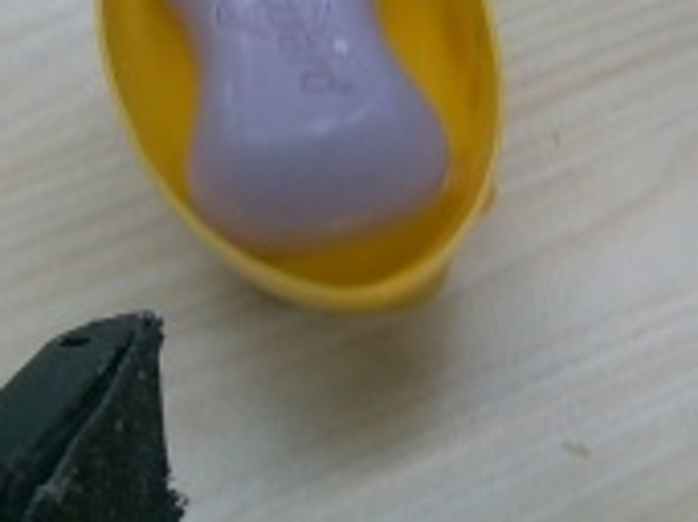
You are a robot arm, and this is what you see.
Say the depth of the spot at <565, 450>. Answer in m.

0.190

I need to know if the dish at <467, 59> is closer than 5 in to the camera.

No

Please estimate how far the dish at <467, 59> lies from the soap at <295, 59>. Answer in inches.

1.5

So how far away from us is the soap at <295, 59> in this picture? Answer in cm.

17.0

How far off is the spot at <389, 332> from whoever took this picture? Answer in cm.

20.5

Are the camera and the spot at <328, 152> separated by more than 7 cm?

Yes

